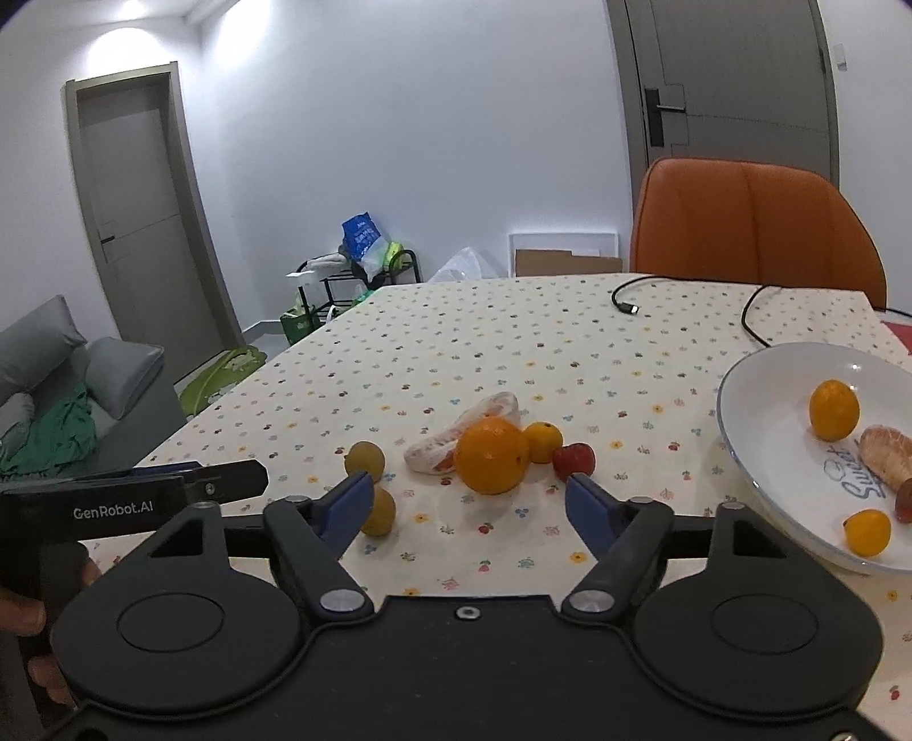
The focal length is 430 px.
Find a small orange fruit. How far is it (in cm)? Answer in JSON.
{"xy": [834, 410], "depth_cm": 19.3}
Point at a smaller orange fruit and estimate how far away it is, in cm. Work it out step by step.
Location: (542, 436)
Edges: (539, 422), (550, 461)
Span in the image = √((550 - 539)² + (461 - 422)²) = 41 px
True span ≈ 2.4 cm
Distance from the camera = focal length · true span / span in the image = 430 · 2.4 / 41 = 25.2 cm
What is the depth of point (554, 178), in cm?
155.6
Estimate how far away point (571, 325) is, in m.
0.413
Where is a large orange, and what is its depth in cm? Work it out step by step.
Location: (492, 451)
Edges: (462, 480), (522, 433)
Span in the image = √((522 - 462)² + (480 - 433)²) = 76 px
True span ≈ 4.2 cm
Distance from the camera = focal length · true span / span in the image = 430 · 4.2 / 76 = 23.8 cm
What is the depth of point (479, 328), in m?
0.442
